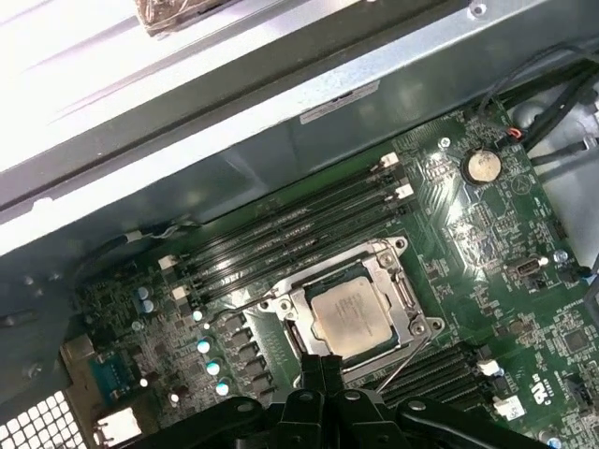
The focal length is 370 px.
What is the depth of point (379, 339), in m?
0.226
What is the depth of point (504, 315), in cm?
23.1
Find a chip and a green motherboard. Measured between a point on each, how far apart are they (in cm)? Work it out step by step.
Chip: pixel (352, 325), depth ~ 22.6 cm
Green motherboard: pixel (488, 261), depth ~ 23.2 cm
Gap across the image ~ 9.4 cm
Depth gap = 23.2 - 22.6 = 0.6 cm
Total distance = sqrt(gap across the image**2 + depth gap**2) = sqrt(9.4**2 + 0.6**2) = 9.4 cm
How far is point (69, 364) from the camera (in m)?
0.215
